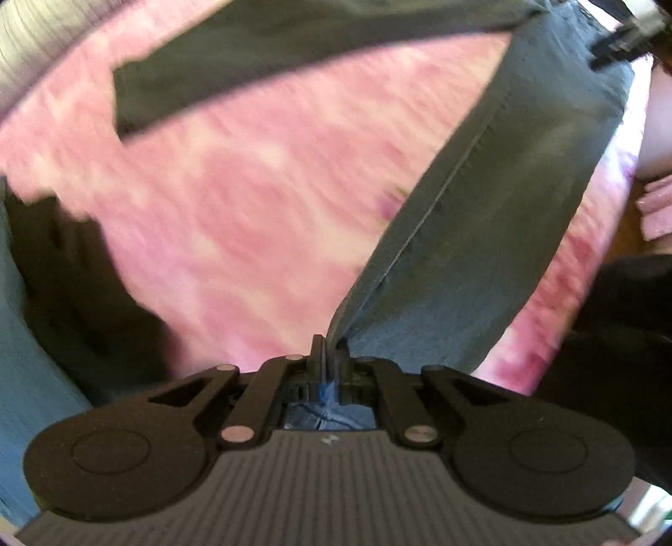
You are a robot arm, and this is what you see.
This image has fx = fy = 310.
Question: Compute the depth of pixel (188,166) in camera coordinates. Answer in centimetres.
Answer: 24.8

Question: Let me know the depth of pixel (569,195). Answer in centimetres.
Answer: 22.9

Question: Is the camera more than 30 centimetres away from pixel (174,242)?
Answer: Nope

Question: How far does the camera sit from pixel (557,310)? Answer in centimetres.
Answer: 23.1

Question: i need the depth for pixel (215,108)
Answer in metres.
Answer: 0.255

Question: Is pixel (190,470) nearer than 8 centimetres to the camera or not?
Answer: Yep

